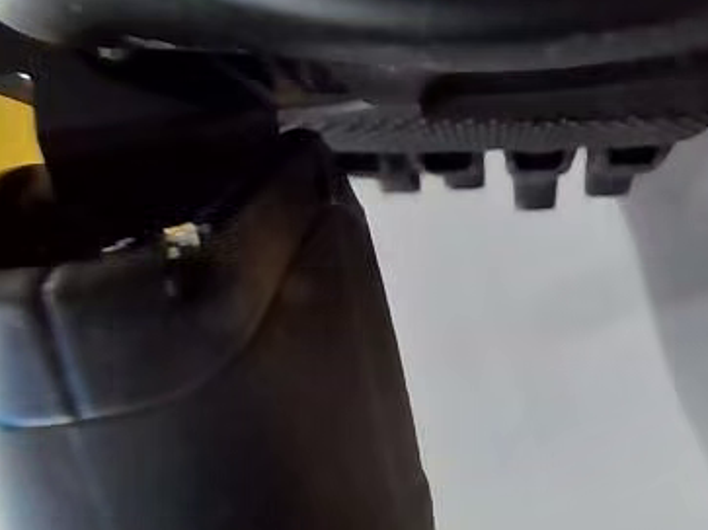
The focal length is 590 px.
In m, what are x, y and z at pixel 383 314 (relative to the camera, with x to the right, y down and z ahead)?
(0.004, 0.007, 0.079)

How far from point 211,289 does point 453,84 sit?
0.119ft

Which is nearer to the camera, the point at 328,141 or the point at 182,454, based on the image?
the point at 182,454

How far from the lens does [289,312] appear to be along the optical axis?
65mm

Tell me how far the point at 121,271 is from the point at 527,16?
0.144 feet

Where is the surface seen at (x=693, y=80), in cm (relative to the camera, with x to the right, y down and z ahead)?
(3.8, -2.1, 6.1)

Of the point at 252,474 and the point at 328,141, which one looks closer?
the point at 252,474

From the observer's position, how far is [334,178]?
74 millimetres

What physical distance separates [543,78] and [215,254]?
0.141 feet

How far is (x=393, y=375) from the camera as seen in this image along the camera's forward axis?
0.079 m

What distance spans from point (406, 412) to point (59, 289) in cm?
4.7

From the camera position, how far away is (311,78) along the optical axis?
68mm

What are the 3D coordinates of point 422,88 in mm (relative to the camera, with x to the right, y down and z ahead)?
(8, -21, 69)

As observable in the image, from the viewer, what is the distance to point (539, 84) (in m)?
0.069

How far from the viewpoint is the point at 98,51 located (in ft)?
0.226

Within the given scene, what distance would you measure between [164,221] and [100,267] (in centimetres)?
1.3

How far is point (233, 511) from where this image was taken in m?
0.061

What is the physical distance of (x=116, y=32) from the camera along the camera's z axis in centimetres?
6.5

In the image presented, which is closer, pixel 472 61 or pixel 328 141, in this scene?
pixel 472 61

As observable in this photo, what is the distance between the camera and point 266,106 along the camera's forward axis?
0.229ft

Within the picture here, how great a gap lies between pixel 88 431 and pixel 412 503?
0.043 meters
